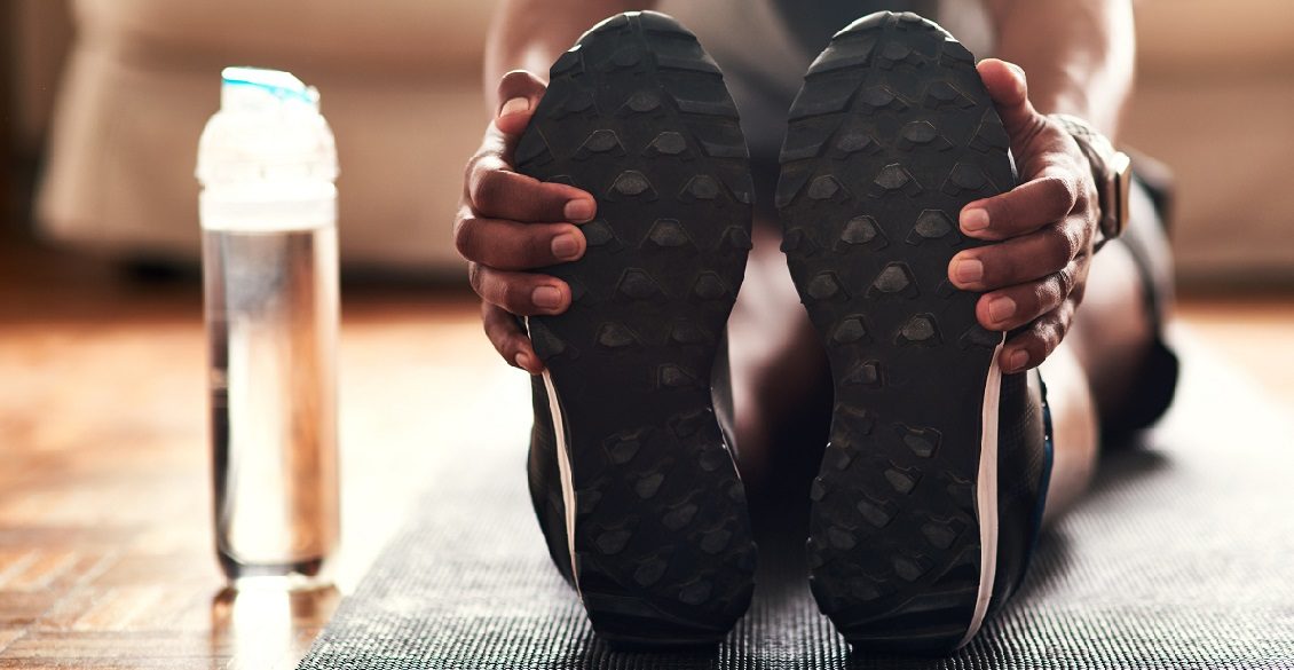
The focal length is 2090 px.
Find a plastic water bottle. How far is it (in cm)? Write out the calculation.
Location: (270, 328)
Edges: (262, 71), (278, 583)
Size in pixels = √((278 − 262)² + (583 − 71)²) = 512 px
Physical size ≈ 26.2 cm
Depth = focal length × physical size ÷ size in pixels = 2090 × 26.2 ÷ 512 = 106.9 cm
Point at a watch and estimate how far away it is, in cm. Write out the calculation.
Location: (1104, 173)
Edges: (1076, 117), (1122, 233)
Size in pixels = √((1122 − 1076)² + (233 − 117)²) = 125 px
Physical size ≈ 6.2 cm
Depth = focal length × physical size ÷ size in pixels = 2090 × 6.2 ÷ 125 = 103.7 cm
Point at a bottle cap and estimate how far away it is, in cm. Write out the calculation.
Location: (266, 132)
Edges: (203, 131), (331, 133)
Size in pixels = √((331 − 203)² + (133 − 131)²) = 128 px
Physical size ≈ 6.5 cm
Depth = focal length × physical size ÷ size in pixels = 2090 × 6.5 ÷ 128 = 106.1 cm
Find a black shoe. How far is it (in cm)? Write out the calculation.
Location: (906, 343)
Edges: (880, 17), (932, 648)
Size in pixels = √((932 − 880)² + (648 − 17)²) = 633 px
Physical size ≈ 27.5 cm
Depth = focal length × physical size ÷ size in pixels = 2090 × 27.5 ÷ 633 = 90.8 cm
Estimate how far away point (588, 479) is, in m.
0.916
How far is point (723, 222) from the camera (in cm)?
91.9
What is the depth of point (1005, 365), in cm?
90.3
